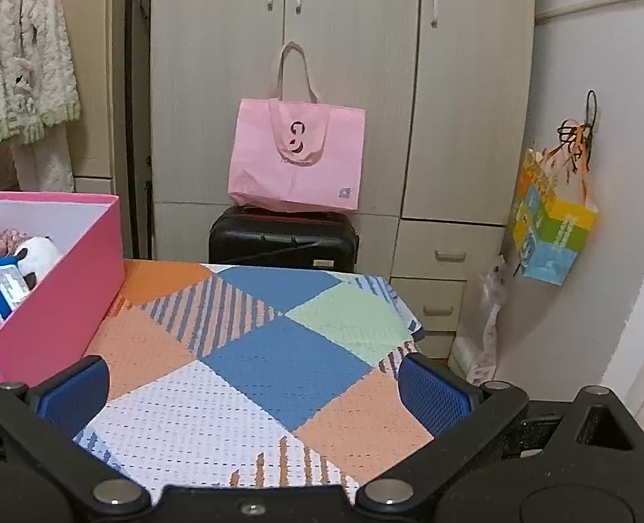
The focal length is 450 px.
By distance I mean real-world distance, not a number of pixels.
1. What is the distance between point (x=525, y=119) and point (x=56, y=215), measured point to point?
Roughly 122.6 centimeters.
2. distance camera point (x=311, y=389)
Roughly 39.1 centimeters.
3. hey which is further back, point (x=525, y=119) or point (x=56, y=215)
Point (x=525, y=119).
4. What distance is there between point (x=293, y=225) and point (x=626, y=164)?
Roughly 76.5 centimeters.
